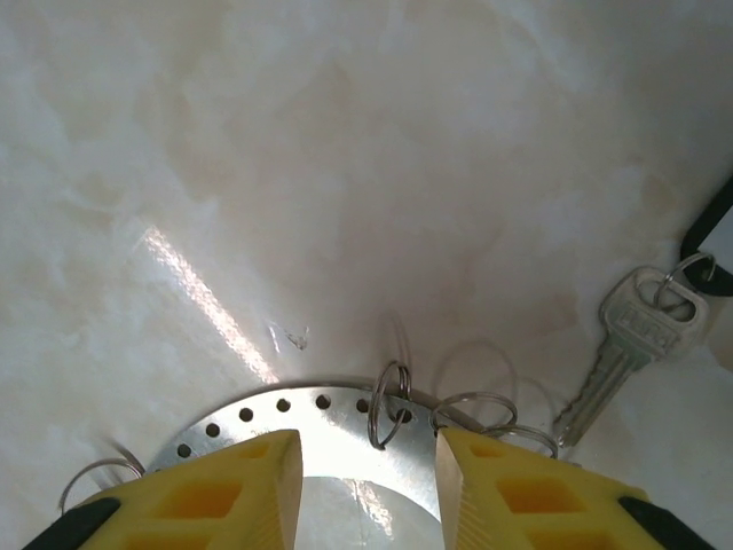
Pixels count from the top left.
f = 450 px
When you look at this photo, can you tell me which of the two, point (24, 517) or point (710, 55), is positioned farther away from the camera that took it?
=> point (24, 517)
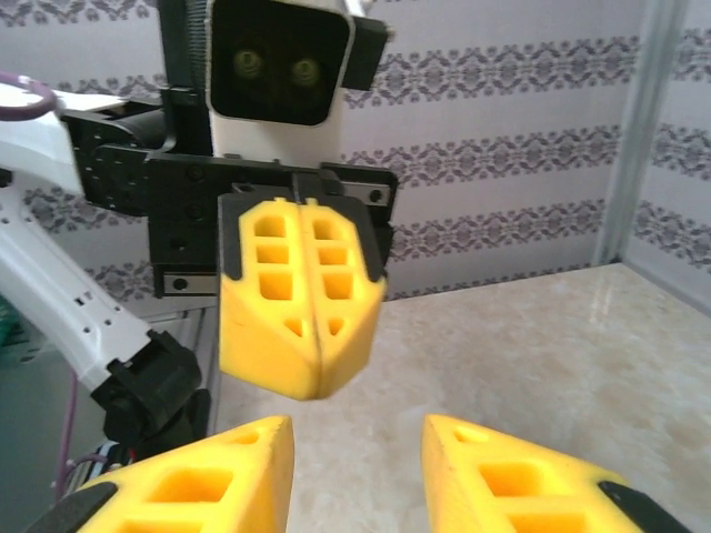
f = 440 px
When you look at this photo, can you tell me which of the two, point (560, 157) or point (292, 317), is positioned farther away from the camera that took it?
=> point (560, 157)
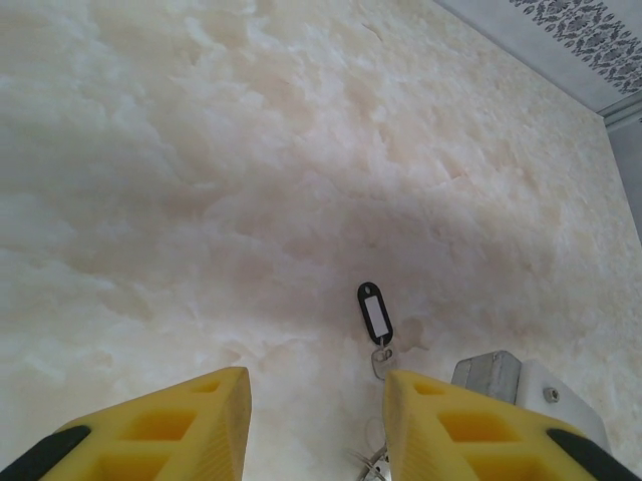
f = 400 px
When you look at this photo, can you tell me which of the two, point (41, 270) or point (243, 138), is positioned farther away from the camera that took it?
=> point (243, 138)
